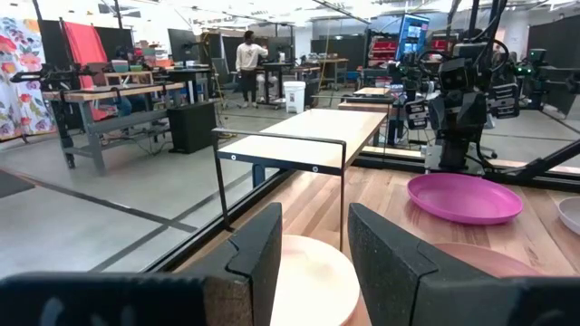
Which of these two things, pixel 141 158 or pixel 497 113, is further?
pixel 141 158

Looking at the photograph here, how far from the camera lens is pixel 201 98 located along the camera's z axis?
436.0 centimetres

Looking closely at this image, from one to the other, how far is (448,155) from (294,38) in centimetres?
470.5

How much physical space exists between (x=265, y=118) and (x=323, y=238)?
4.22m

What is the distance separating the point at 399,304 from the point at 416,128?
23.31 inches

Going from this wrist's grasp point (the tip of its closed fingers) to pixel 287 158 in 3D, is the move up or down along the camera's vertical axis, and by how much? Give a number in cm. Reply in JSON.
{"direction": "up", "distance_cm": 3.0}

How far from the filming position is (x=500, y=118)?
0.51 metres

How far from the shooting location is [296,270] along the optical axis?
1.342ft

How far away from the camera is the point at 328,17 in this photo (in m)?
4.71

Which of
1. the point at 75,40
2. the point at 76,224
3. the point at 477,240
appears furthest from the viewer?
the point at 75,40

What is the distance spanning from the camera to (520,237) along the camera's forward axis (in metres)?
0.47

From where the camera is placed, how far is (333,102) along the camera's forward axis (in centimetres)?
458.1

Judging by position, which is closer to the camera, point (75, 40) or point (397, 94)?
point (397, 94)

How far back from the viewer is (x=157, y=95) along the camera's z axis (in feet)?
12.38

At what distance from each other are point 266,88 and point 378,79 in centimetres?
265.8

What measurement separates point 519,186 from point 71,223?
8.946 feet

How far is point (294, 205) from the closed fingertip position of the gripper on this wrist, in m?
0.49

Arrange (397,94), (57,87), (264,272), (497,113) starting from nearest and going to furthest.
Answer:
(264,272), (497,113), (397,94), (57,87)

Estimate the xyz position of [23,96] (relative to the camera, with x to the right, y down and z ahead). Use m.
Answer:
(-3.868, -0.996, 4.179)

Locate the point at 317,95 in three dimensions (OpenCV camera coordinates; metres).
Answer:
(0.408, -1.116, 4.674)

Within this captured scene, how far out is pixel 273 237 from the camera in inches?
3.15

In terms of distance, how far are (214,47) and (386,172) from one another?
482.1 cm

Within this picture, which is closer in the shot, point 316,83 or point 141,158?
point 141,158

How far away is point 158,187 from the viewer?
9.169ft

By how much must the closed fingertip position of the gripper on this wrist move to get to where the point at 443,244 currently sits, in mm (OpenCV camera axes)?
(213, 98, 319)

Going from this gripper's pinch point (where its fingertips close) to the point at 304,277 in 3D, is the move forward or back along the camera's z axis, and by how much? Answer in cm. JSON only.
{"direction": "forward", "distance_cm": 28.5}

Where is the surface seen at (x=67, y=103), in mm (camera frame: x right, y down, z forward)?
(-2498, -690, 3232)
